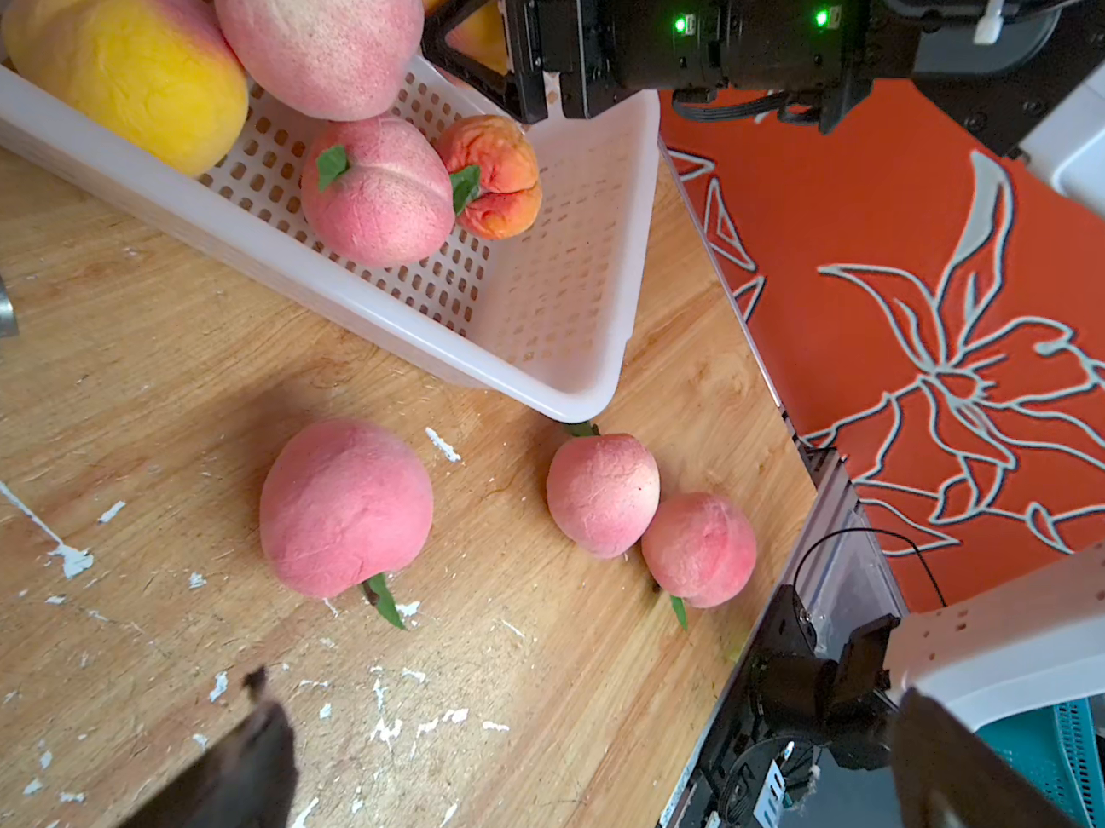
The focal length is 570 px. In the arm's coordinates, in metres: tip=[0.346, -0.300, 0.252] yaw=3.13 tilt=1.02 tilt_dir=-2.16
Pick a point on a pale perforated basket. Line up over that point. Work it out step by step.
Pale perforated basket: at (511, 318)
Spot straight below the gripper: (237, 660)
Offset right in the picture ≈ 0.120 m
Offset up in the picture ≈ 0.186 m
Picture right, in the arm's axes = (cos(yaw), sin(yaw)) = (cos(3.13), sin(3.13)) = (-1.000, 0.012)
Picture up, in the arm's axes = (-sin(yaw), cos(yaw)) = (-0.012, -1.000)
Move = offset right · picture right + offset up · picture up = 0.120 · (-1.000, 0.012) + 0.186 · (-0.012, -1.000) = (-0.122, -0.185) m
New position = tip + move = (0.346, -0.300) + (-0.122, -0.185) = (0.224, -0.485) m
Length of the move = √((-0.122)² + (-0.185)²) = 0.222 m
Lined up before moving (within 0.02 m)? 0.222 ≥ 0.02, so no
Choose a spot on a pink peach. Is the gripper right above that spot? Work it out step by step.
Pink peach: at (346, 502)
Spot straight below the gripper: (237, 660)
Offset right in the picture ≈ 0.015 m
Offset up in the picture ≈ 0.059 m
Picture right, in the arm's axes = (cos(yaw), sin(yaw)) = (cos(3.13), sin(3.13)) = (-1.000, 0.012)
Picture up, in the arm's axes = (-sin(yaw), cos(yaw)) = (-0.012, -1.000)
Move = offset right · picture right + offset up · picture up = 0.015 · (-1.000, 0.012) + 0.059 · (-0.012, -1.000) = (-0.016, -0.059) m
New position = tip + move = (0.346, -0.300) + (-0.016, -0.059) = (0.330, -0.359) m
Length of the move = √((-0.016)² + (-0.059)²) = 0.061 m
Lined up (within 0.02 m)? 0.061 ≥ 0.02, so no
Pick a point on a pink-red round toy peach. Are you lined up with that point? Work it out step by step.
Pink-red round toy peach: at (602, 474)
Spot straight below the gripper: (237, 660)
Offset right in the picture ≈ 0.172 m
Offset up in the picture ≈ 0.094 m
Picture right, in the arm's axes = (cos(yaw), sin(yaw)) = (cos(3.13), sin(3.13)) = (-1.000, 0.012)
Picture up, in the arm's axes = (-sin(yaw), cos(yaw)) = (-0.012, -1.000)
Move = offset right · picture right + offset up · picture up = 0.172 · (-1.000, 0.012) + 0.094 · (-0.012, -1.000) = (-0.173, -0.092) m
New position = tip + move = (0.346, -0.300) + (-0.173, -0.092) = (0.173, -0.392) m
Length of the move = √((-0.173)² + (-0.092)²) = 0.196 m
Lined up (within 0.02 m)? 0.196 ≥ 0.02, so no
